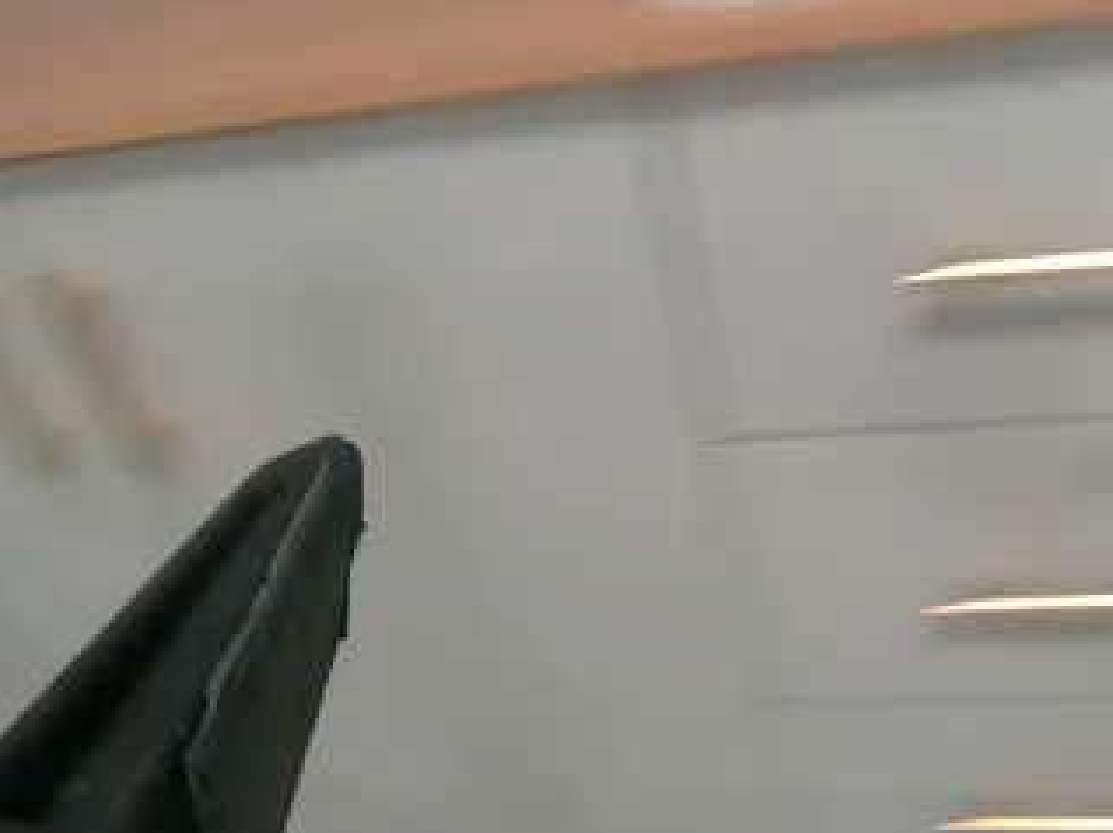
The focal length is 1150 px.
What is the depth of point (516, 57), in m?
0.523
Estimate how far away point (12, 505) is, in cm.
77.4
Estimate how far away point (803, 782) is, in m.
0.846
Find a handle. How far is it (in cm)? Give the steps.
Position in the image: (75, 295)
Endpoints: (60, 273), (165, 467)
Size in the image = √((165 - 60)² + (467 - 273)²) = 221 px
Actual size ≈ 13.5 cm
Depth = focal length × actual size / size in the image = 1150 × 13.5 / 221 = 70.2 cm
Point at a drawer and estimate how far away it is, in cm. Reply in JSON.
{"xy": [908, 523], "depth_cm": 68.1}
